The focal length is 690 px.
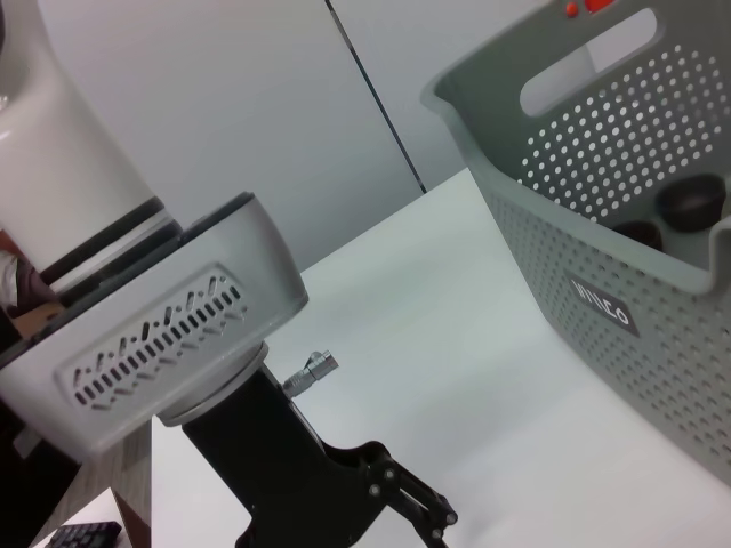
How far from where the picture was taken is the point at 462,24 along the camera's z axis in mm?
759

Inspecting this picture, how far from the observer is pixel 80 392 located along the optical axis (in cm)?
25.0

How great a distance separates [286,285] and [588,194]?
12.56 inches

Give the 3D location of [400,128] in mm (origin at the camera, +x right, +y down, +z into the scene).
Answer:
(32, -173, 796)

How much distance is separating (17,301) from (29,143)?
2.222 metres

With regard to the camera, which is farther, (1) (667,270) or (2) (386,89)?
(2) (386,89)

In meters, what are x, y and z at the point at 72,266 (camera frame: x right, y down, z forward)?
(-0.110, -0.004, 0.256)

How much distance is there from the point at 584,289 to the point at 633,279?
67 millimetres

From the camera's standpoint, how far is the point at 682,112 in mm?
508

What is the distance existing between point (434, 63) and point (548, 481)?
519 millimetres

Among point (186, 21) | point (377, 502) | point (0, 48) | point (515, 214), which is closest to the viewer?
point (0, 48)

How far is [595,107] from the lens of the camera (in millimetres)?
489

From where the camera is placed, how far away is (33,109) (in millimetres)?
245

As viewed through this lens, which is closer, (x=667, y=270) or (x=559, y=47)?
(x=667, y=270)

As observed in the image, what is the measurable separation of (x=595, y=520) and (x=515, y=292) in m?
0.221

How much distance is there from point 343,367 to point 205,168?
0.310 m

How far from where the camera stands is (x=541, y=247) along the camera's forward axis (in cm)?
37.2

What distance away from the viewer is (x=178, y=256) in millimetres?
244

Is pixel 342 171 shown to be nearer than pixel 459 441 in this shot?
No

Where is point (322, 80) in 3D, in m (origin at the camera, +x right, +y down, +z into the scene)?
(-0.054, -0.215, 0.754)

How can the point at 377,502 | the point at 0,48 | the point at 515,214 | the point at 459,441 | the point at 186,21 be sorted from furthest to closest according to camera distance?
the point at 186,21 > the point at 459,441 > the point at 515,214 > the point at 377,502 > the point at 0,48

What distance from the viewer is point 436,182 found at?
832 mm

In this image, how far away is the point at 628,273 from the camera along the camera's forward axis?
27.6 cm
